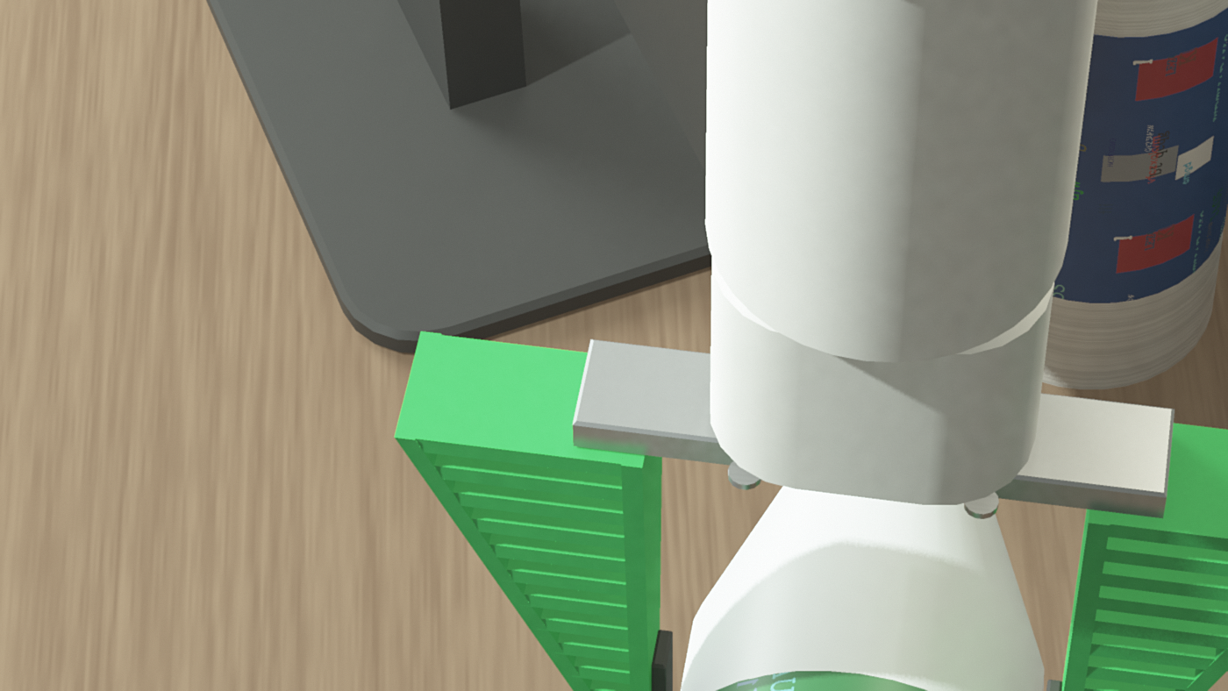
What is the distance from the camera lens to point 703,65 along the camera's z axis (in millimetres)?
961

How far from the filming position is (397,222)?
1141 millimetres

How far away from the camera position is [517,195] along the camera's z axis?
45.11 inches

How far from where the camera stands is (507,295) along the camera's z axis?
1.122m

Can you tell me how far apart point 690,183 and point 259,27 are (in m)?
0.151

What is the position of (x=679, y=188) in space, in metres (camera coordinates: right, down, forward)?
(0.020, -0.047, 1.145)

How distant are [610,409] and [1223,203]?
54.8 cm

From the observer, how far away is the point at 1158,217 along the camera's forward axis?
41.25 inches

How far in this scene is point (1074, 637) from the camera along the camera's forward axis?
573mm

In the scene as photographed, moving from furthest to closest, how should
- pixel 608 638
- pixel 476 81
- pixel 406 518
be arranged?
pixel 476 81
pixel 406 518
pixel 608 638

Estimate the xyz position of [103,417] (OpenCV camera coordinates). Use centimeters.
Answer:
(-14.9, 2.1, 111.1)

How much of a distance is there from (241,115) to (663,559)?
0.216 meters

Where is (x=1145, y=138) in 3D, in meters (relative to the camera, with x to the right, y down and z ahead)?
(0.143, -0.055, 1.020)

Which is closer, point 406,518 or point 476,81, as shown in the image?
point 406,518

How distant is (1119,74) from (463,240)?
228mm

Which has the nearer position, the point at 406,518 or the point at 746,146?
the point at 746,146

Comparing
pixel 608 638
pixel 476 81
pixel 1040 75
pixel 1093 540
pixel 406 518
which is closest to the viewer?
pixel 1040 75

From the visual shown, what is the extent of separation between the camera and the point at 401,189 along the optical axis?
114.8 cm

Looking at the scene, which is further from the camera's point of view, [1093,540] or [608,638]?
[608,638]

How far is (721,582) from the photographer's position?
63.2cm

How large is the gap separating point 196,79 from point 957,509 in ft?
1.962

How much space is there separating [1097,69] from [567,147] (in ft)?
0.697

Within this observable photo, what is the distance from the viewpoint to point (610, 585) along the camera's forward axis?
58.3 centimetres
